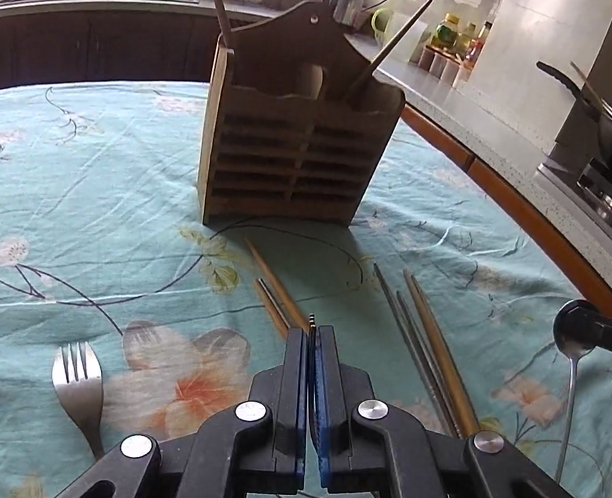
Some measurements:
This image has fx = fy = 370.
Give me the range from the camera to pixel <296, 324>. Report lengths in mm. Measured from the camera, pixel <296, 324> is 268 mm away.
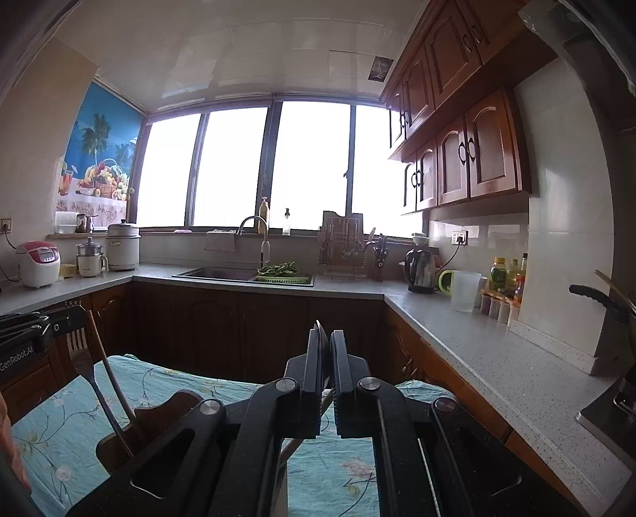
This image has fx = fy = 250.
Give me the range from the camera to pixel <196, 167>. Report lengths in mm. Measured from the camera, pixel <196, 167> is 1582 mm away.
